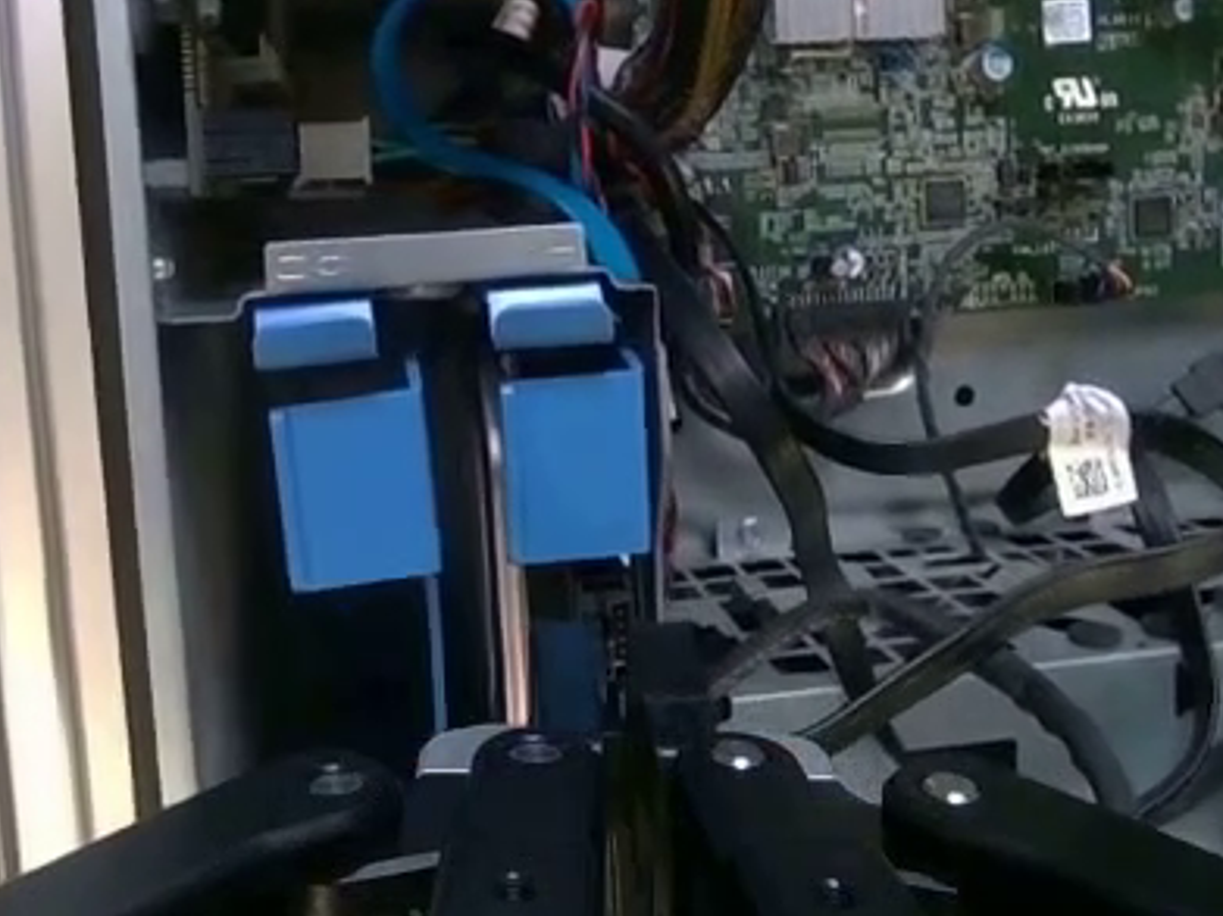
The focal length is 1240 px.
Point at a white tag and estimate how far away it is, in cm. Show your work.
Pixel: (1086, 420)
Opposite edges: (1084, 384), (1097, 512)
Apparent span = sqrt((1097 - 1084)^2 + (512 - 384)^2) = 129 px
Real span: about 2.3 cm
Distance from the camera = focal length * real span / apparent span = 1240 * 2.3 / 129 = 22.1 cm
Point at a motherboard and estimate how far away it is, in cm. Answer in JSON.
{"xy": [1212, 51], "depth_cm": 32.3}
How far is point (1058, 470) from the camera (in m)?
0.222
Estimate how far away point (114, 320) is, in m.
0.154
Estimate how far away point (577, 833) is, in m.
0.098
